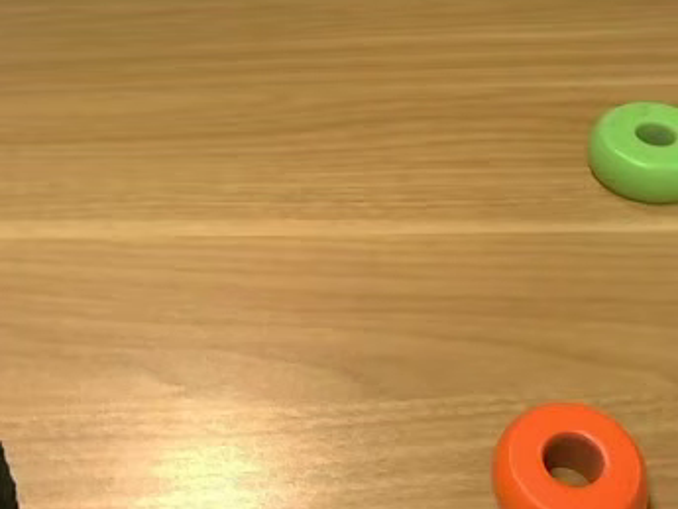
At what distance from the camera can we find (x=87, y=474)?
0.790 ft

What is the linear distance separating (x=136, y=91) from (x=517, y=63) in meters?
0.199

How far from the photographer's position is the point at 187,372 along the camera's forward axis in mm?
266

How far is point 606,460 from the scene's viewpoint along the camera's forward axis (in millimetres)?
211

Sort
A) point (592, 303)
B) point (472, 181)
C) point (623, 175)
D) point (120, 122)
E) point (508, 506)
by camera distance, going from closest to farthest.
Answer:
point (508, 506) < point (592, 303) < point (623, 175) < point (472, 181) < point (120, 122)

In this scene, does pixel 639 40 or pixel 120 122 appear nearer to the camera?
pixel 120 122

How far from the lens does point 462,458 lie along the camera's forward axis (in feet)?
0.775

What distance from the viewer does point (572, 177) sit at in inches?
12.95

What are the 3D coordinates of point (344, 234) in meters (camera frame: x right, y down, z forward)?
(0.003, -0.008, 0.311)

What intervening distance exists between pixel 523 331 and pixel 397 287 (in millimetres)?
49

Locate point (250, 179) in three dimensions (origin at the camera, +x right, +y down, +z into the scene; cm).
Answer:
(-3.8, -3.3, 34.0)

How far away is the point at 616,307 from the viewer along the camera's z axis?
275 mm

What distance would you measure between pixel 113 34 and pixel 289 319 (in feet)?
0.812

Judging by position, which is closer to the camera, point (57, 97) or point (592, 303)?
point (592, 303)

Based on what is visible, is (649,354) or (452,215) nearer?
(649,354)

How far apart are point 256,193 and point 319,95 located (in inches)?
3.14

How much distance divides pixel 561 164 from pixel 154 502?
0.217 meters

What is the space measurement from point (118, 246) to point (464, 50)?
0.700ft

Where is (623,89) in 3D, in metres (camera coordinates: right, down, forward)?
(0.143, -0.083, 0.376)

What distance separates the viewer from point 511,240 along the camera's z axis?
11.93 inches

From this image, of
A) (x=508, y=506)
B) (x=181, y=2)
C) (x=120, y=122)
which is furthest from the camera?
(x=181, y=2)

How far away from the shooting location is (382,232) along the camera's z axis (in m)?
0.311

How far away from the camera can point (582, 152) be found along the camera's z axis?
341mm
